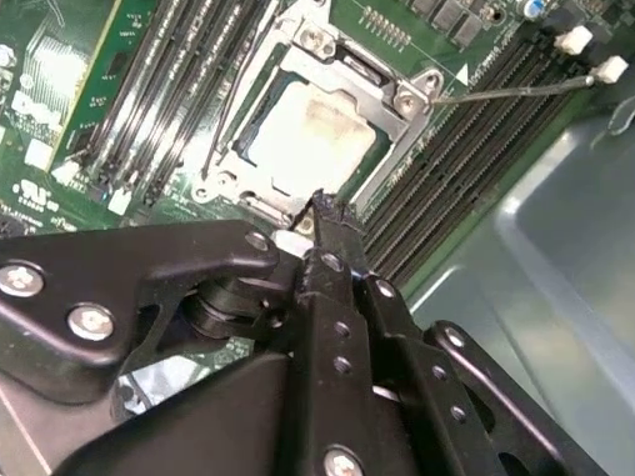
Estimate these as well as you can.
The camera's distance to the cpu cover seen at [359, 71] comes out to 7.8 in.
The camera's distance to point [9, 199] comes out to 8.6 in.
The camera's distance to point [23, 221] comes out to 8.8 in.
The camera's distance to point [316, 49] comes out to 7.6 in.
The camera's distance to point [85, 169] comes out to 8.1 in.
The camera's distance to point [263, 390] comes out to 3.0 in.
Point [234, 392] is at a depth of 2.9 in.
